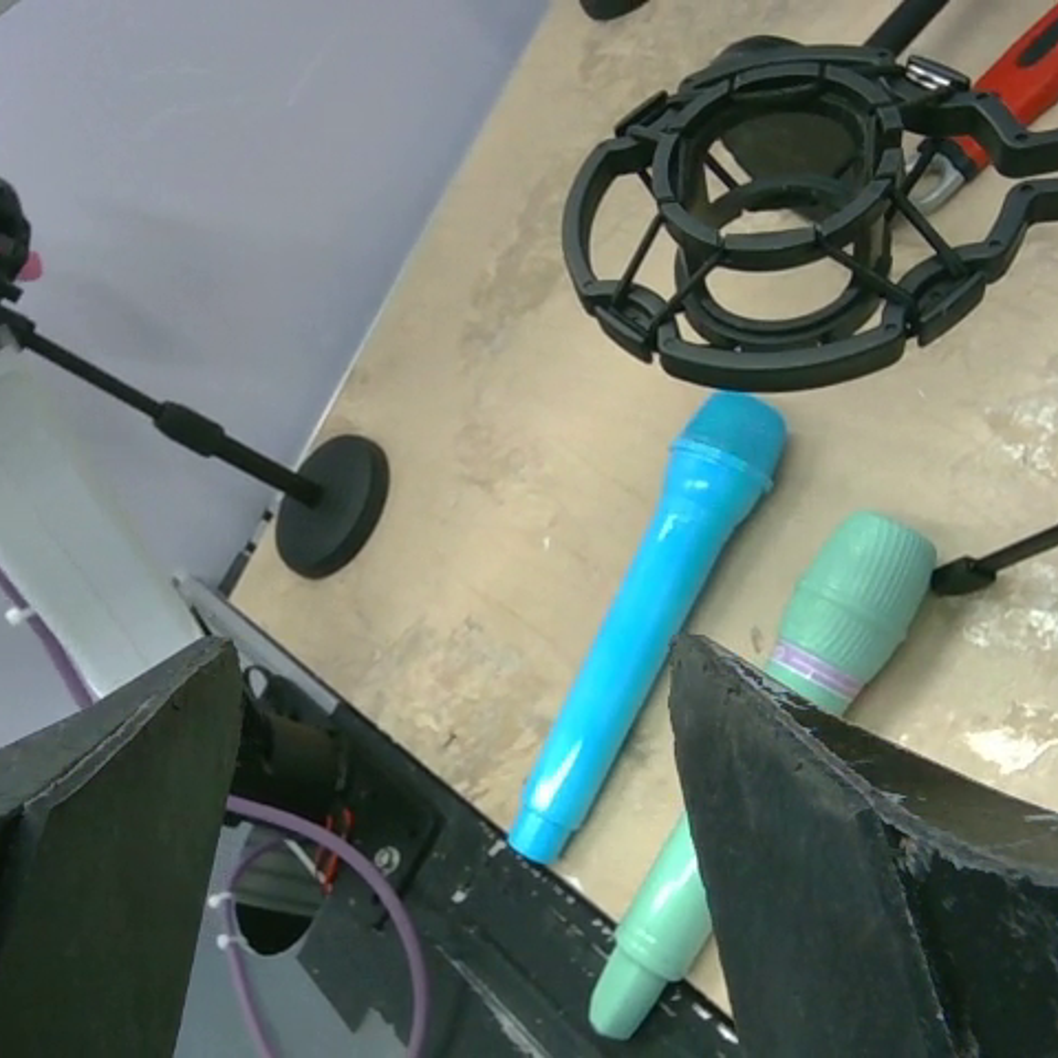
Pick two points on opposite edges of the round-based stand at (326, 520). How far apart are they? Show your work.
Real span ≈ 10.7 cm
Endpoints: (302, 573), (365, 437)
Span in the image = sqrt((365 - 302)^2 + (573 - 437)^2) = 150 px
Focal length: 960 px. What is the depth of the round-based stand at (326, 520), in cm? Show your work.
Depth = focal length * real span / span in the image = 960 * 10.7 / 150 = 68.5 cm
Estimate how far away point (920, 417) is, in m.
0.416
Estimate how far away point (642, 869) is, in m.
0.423
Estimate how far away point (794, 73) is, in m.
0.209
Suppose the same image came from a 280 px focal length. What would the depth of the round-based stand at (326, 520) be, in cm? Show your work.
Depth = focal length * real span / span in the image = 280 * 10.7 / 150 = 20.0 cm
